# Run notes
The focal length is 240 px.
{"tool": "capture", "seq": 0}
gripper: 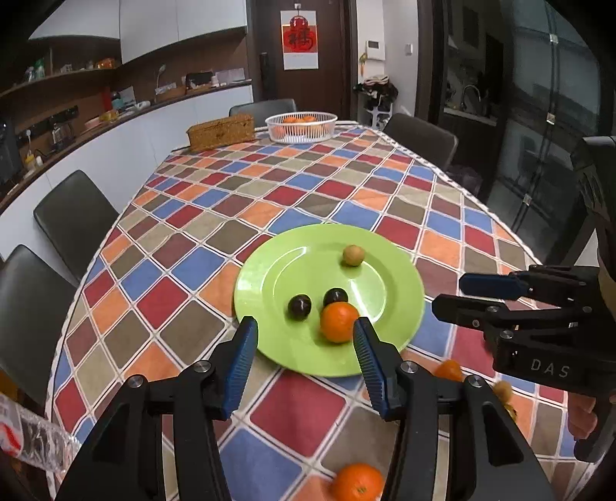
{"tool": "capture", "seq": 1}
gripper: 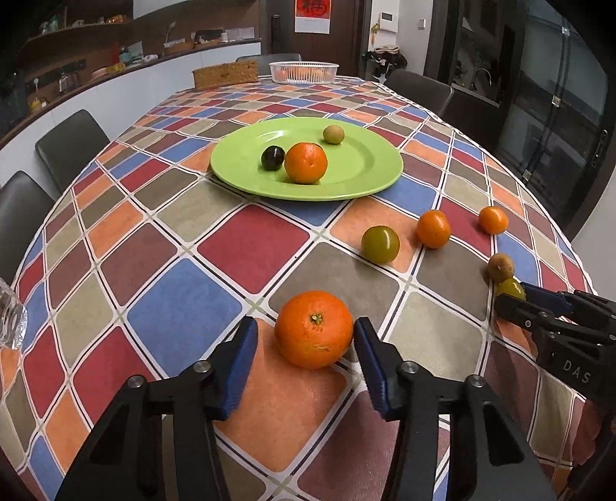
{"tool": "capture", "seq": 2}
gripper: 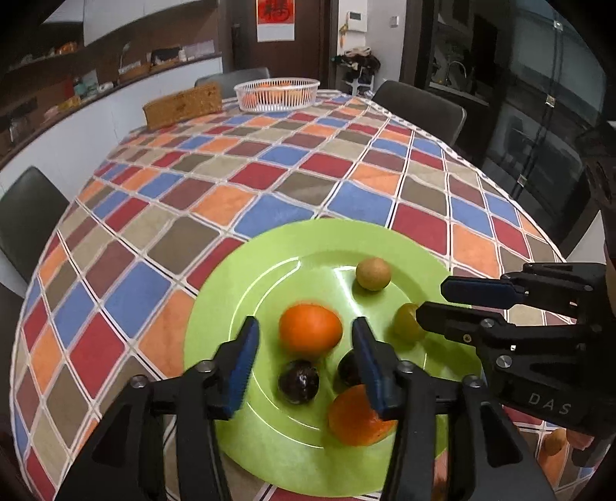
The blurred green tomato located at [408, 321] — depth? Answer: 148 millimeters
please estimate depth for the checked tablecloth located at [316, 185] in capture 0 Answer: 483 millimeters
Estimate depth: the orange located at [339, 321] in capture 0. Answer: 209 millimeters
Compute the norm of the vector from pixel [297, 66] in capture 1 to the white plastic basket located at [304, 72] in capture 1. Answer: 61 millimeters
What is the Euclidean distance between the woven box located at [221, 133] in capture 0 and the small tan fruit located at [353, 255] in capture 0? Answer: 741 millimeters
